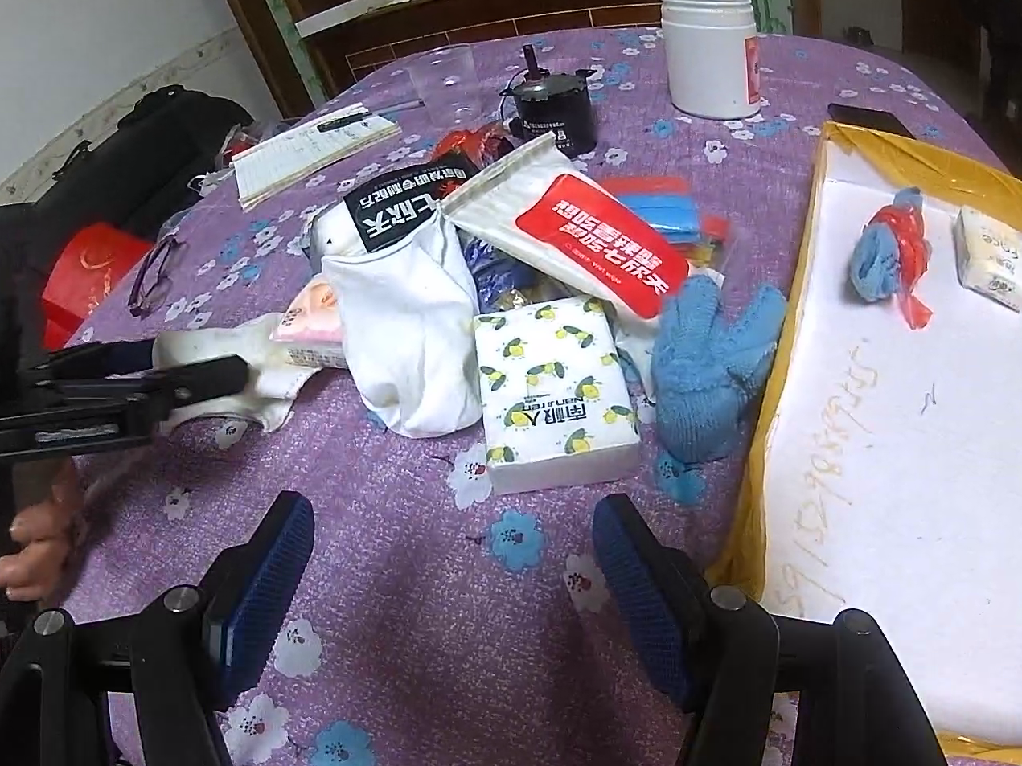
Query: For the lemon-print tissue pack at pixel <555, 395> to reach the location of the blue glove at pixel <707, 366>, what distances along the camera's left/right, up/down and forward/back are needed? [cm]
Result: Right: 4.3cm; up: 1.0cm; back: 3.1cm.
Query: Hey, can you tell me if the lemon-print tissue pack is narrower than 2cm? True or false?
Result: False.
